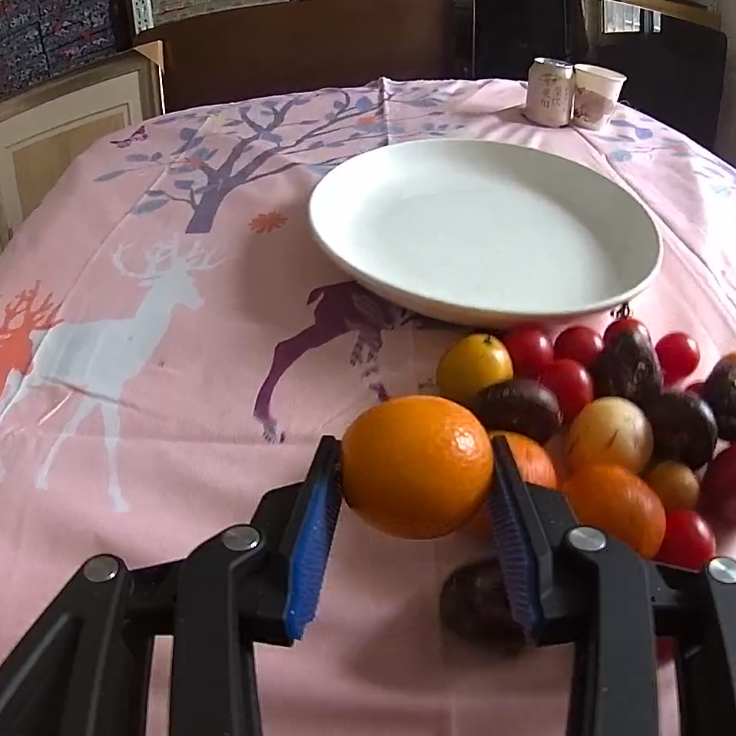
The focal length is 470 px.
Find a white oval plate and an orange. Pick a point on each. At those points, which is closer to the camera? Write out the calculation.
White oval plate: at (463, 231), depth ≈ 35.4 cm
Orange: at (416, 457), depth ≈ 10.0 cm
Comparison: 10.0 < 35.4
Answer: orange
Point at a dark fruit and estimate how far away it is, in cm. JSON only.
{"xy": [681, 419], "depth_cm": 18.7}
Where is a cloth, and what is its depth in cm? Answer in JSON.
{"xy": [169, 308], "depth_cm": 28.6}
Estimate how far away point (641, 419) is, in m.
0.19
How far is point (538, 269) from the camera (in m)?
0.32
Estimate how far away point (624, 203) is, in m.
0.35
